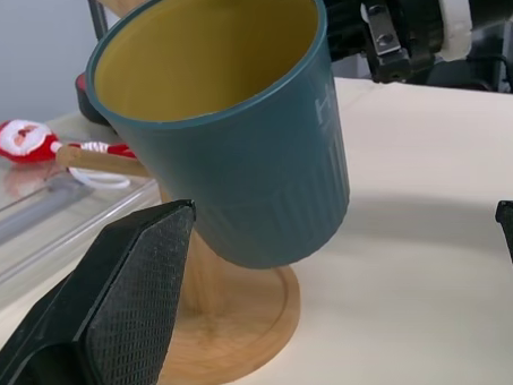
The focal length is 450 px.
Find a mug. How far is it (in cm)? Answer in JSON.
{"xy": [242, 123], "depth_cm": 13.5}
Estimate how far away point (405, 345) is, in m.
0.274
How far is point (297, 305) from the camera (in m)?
0.301
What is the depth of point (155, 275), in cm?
7.8
